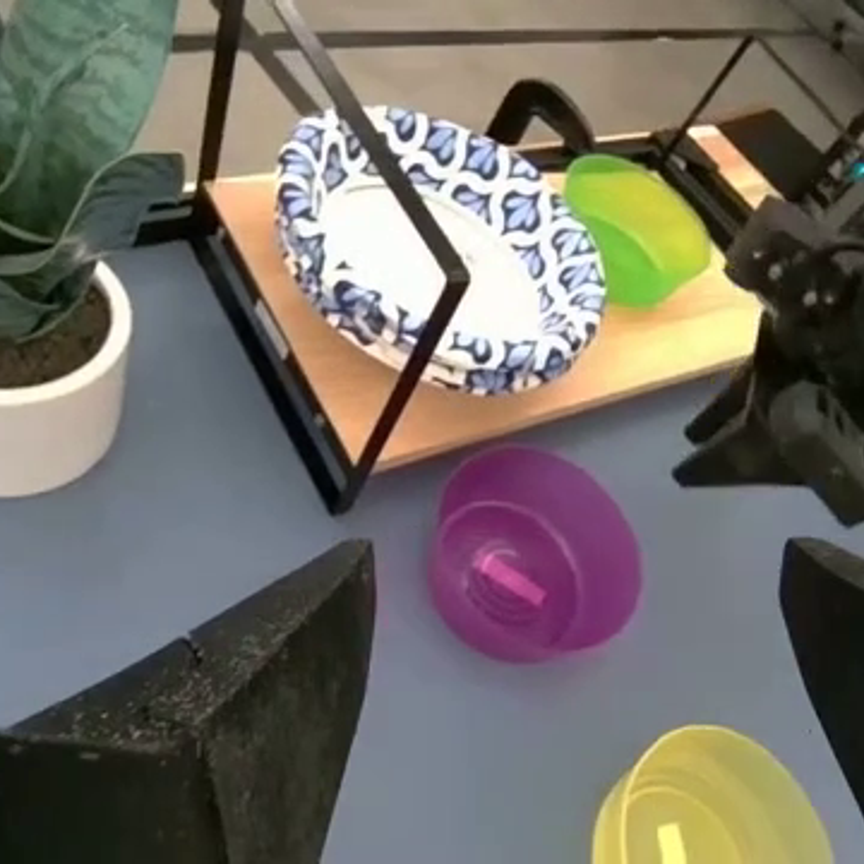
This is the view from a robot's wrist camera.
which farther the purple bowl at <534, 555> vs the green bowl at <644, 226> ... The green bowl
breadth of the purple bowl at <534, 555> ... 112 mm
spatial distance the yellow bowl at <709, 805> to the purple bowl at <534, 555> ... 157 mm
